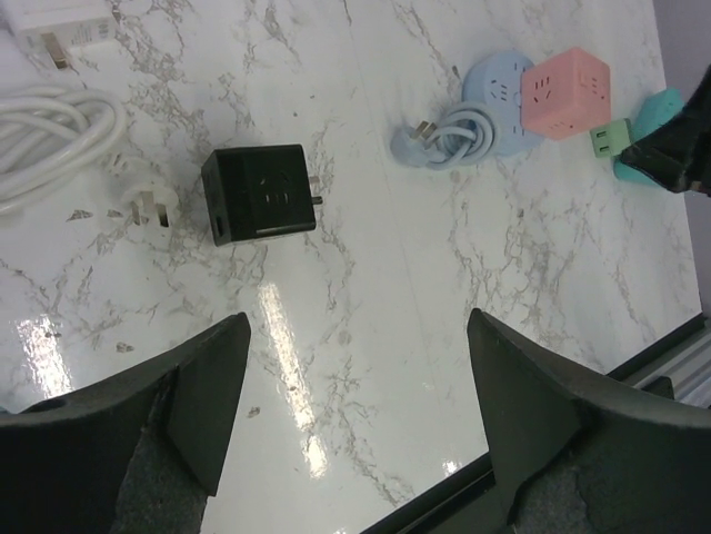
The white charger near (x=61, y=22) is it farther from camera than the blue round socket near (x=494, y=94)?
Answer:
No
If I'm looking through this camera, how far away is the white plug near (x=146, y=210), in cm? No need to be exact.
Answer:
The depth is 28 cm.
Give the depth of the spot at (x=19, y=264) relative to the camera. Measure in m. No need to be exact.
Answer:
0.26 m, roughly.
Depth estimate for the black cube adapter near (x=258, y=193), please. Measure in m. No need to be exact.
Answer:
It's roughly 0.28 m from the lens.
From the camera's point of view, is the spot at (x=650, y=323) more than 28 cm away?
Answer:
Yes
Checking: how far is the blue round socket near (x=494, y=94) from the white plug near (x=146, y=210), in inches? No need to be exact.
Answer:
It's about 13 in.
